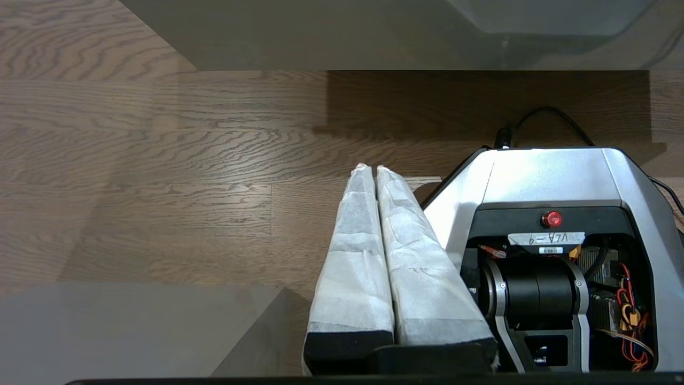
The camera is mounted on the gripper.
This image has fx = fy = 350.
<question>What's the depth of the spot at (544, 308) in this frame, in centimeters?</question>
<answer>61.6 cm</answer>
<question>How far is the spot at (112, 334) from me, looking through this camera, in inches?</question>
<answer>20.0 in</answer>
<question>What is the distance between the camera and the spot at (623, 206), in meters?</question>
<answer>0.584 m</answer>
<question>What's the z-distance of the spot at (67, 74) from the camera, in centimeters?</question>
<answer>87.5 cm</answer>
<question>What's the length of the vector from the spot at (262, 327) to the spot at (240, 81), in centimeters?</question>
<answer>59.5 cm</answer>
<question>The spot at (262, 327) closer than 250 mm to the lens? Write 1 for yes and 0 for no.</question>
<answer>0</answer>
